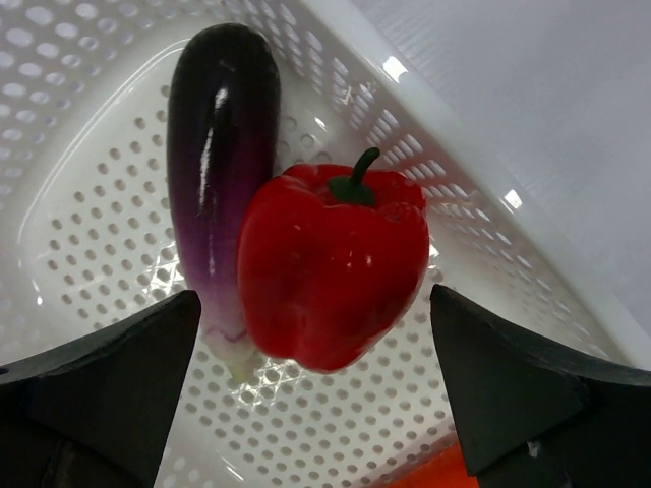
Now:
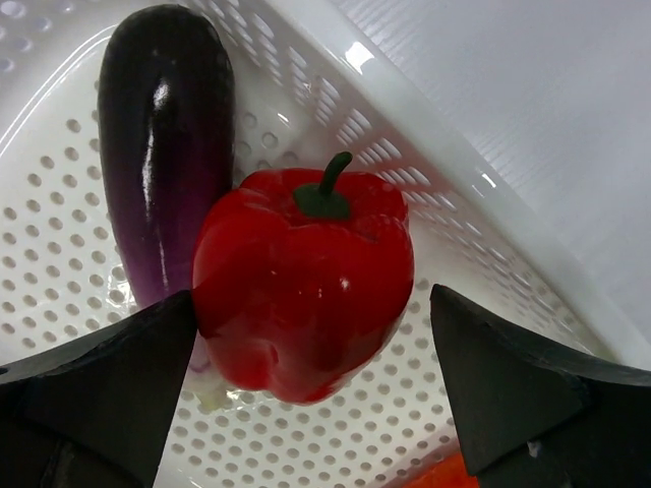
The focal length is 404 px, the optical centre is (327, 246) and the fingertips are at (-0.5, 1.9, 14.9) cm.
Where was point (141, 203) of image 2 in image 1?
[198, 186]
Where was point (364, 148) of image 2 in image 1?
[390, 147]
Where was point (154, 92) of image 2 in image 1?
[216, 92]
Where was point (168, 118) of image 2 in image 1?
[226, 115]
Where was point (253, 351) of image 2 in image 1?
[285, 318]
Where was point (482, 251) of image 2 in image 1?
[492, 240]
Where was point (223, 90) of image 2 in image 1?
[271, 96]
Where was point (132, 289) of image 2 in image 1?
[182, 262]
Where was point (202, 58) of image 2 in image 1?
[257, 68]
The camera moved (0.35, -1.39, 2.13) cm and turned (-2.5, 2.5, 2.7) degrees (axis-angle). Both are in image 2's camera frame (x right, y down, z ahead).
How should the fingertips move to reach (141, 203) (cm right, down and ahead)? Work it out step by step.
Match in image 1: (198, 186)
Lens distortion: small
Corrected for the turn = (198, 186) rotated by (2.5, -2.5, -2.7) degrees = (174, 174)
Disparity in x = 174 - 141 = 33 px
Pixels from centre = 174 - 327 = -153 px
Depth = (focal length · move right - pixels from centre · move ahead) / disparity = (404 · 0.35 - (-153) · 2.13) / 33 = (141.4 - (-325.89)) / 33 = 467.29 / 33 = 14.2 cm
Right of the camera = (x - centre x) · depth / focal length = (141 - 327) · 14.2 / 404 = -6.5 cm
Down from the camera = (y - centre y) · depth / focal length = (203 - 246) · 14.2 / 404 = -1.5 cm
Offset = (right, down, depth) - fingertips = (-6.5, -1.5, 14.2) - (-0.5, 1.9, 14.9) = (-6.0, -3.4, -0.7) cm
Would the fingertips close on that exact spot? no
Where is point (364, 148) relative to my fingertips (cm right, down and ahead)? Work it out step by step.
Match in image 1: (390, 147)
Lens distortion: small
Corrected for the turn = (390, 147) rotated by (2.5, -2.5, -2.7) degrees = (368, 126)
Disparity in y = 126 - 148 = -22 px
Pixels from centre = 126 - 246 = -120 px
Depth = (focal length · move down - pixels from centre · move ahead) / disparity = (404 · (-1.39) - (-120) · 2.13) / (-22) = (-561.56 - (-255.6)) / (-22) = -305.96 / (-22) = 13.9 cm
Right of the camera = (x - centre x) · depth / focal length = (364 - 327) · 13.9 / 404 = 1.3 cm
Down from the camera = (y - centre y) · depth / focal length = (148 - 246) · 13.9 / 404 = -3.4 cm
Offset = (right, down, depth) - fingertips = (1.3, -3.4, 13.9) - (-0.5, 1.9, 14.9) = (1.8, -5.3, -1.0) cm
Would the fingertips close on that exact spot? no
